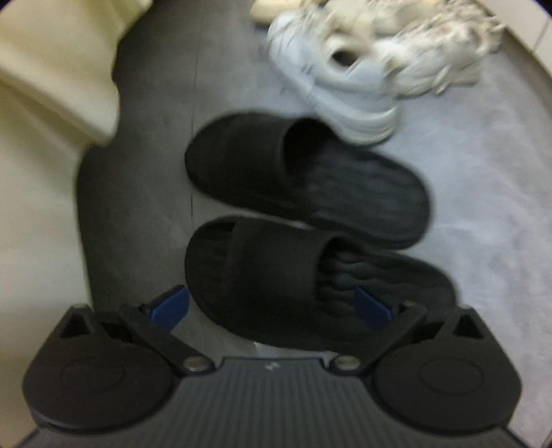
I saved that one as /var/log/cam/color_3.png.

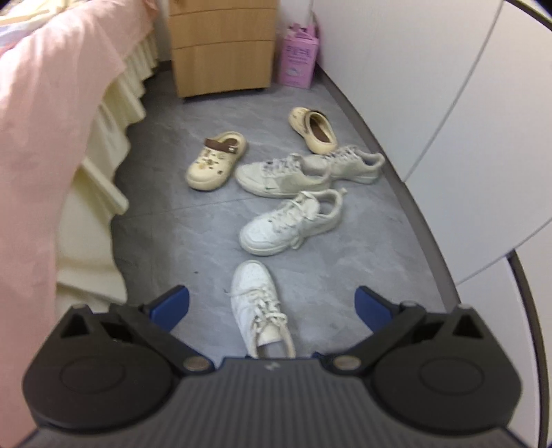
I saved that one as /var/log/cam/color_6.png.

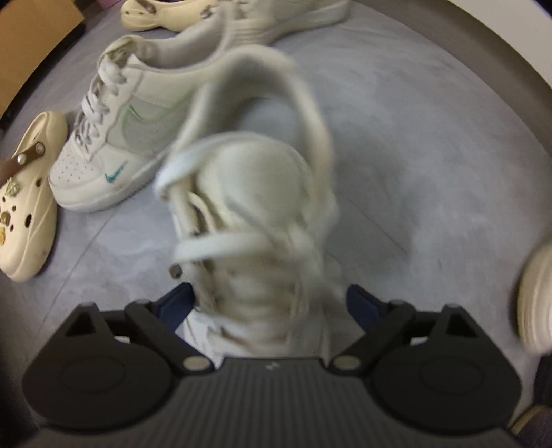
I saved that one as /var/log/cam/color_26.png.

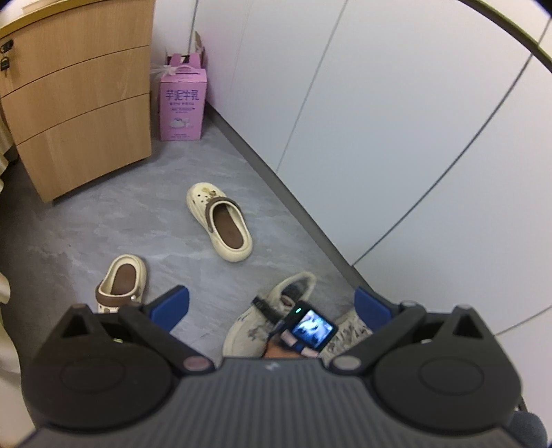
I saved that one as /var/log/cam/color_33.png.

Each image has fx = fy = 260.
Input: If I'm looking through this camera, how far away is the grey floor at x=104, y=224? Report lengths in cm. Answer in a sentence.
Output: I'd estimate 61.7 cm.
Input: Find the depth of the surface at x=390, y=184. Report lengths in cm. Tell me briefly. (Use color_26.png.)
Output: About 21.1 cm.
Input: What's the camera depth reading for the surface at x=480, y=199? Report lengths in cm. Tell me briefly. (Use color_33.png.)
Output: Maybe 33.5 cm.
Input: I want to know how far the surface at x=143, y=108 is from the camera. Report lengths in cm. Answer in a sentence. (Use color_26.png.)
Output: The surface at x=143, y=108 sits about 16.6 cm away.
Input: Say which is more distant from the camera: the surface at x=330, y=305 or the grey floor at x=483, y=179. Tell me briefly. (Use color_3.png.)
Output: The grey floor at x=483, y=179, I'd say.
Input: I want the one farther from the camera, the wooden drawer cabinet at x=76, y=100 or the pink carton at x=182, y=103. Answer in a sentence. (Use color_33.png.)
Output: The pink carton is further away.
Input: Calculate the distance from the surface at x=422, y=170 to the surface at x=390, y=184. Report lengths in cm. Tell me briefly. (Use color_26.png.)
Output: Close to 3.9 cm.
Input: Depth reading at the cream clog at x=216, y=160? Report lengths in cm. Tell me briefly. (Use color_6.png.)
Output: Depth: 71.8 cm.
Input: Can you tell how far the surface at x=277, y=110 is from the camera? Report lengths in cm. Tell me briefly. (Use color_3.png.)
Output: Maybe 33.3 cm.
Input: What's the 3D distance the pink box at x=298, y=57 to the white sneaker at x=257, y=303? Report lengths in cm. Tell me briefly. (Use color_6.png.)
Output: approx 104.4 cm
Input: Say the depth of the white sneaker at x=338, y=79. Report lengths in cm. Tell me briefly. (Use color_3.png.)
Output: Looks like 23.6 cm.
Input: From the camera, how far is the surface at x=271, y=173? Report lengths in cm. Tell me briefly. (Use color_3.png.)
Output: 22.5 cm.
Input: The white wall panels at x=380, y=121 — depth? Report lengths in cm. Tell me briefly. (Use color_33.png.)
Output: About 43.7 cm from the camera.
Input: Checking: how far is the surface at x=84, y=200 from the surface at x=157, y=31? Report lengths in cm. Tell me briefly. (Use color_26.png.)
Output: About 32.3 cm apart.
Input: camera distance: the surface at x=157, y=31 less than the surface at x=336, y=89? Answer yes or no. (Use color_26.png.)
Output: No.
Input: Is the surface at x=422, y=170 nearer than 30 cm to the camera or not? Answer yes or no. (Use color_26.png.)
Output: Yes.
